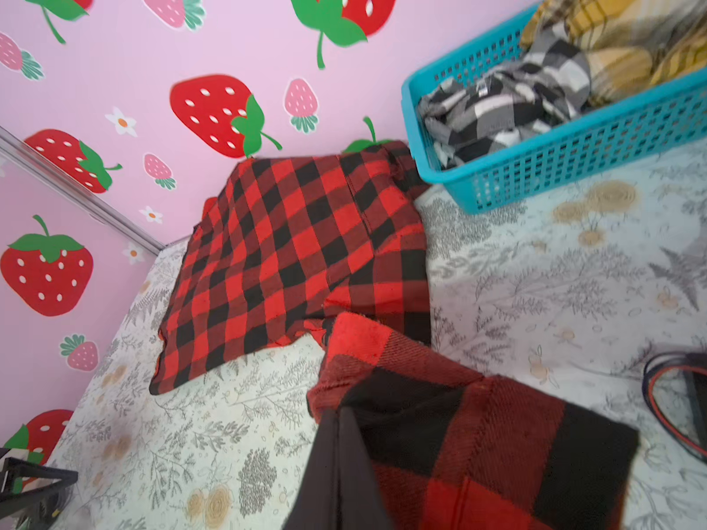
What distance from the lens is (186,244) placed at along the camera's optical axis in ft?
2.62

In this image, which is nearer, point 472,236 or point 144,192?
point 472,236

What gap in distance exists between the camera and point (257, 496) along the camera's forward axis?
340 mm

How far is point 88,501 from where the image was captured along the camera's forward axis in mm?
456

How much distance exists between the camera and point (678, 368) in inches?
8.78

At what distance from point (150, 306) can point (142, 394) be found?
0.24m

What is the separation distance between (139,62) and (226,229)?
317 mm

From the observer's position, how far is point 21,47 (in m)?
0.50

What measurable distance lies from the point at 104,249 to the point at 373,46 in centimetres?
82.9

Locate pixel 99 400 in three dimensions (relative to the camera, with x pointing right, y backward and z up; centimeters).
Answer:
(-52.7, -59.3, -26.3)

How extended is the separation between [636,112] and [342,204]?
0.36m

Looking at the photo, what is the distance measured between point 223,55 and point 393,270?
1.489 feet

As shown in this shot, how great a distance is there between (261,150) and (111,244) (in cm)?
53.6

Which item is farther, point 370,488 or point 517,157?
point 517,157

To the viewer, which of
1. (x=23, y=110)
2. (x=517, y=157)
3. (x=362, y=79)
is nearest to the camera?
(x=517, y=157)

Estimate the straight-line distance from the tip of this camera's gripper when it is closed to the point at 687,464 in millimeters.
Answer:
276

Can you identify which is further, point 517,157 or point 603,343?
point 517,157

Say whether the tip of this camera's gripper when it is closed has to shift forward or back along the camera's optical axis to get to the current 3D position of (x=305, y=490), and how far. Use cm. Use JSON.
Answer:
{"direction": "back", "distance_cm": 3.1}

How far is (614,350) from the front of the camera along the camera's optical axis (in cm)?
26.6

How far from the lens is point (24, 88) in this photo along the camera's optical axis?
552 millimetres

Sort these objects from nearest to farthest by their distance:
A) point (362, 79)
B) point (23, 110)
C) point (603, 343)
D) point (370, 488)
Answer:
point (370, 488) → point (603, 343) → point (362, 79) → point (23, 110)

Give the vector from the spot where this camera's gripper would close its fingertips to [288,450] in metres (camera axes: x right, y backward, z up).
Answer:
(-0.072, -0.257, -0.157)

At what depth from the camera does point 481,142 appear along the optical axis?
0.34 metres

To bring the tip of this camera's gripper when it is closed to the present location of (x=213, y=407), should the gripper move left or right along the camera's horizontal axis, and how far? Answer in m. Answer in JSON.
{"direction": "left", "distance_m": 0.207}

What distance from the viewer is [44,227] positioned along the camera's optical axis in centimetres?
67.4

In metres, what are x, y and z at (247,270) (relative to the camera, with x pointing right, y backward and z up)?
(-0.202, -0.555, -0.008)

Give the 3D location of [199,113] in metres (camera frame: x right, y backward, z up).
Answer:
(-0.311, -0.578, 0.286)
